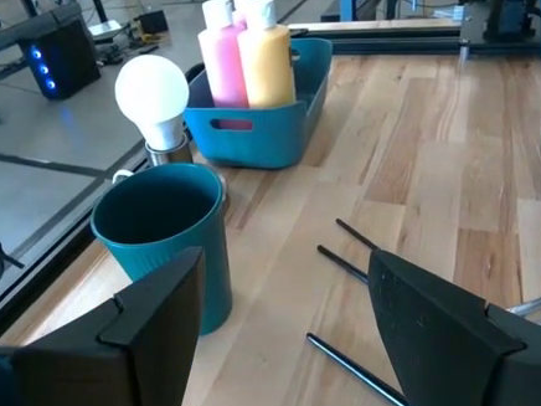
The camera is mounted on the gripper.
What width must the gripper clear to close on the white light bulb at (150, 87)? Maybe 5.4 centimeters.
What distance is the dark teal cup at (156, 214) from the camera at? I'd say 28.8 centimeters.
